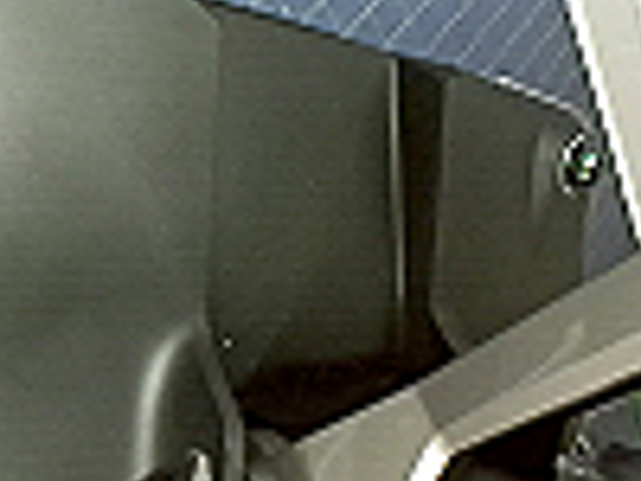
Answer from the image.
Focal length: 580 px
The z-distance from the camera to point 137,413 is 298 mm.
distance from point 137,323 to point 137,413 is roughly 48 mm
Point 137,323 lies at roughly 298 mm from the camera.
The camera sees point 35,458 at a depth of 268 mm.
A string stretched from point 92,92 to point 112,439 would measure 178 mm.
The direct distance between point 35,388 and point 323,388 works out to 206 mm.
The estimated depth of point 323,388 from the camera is 413 mm.
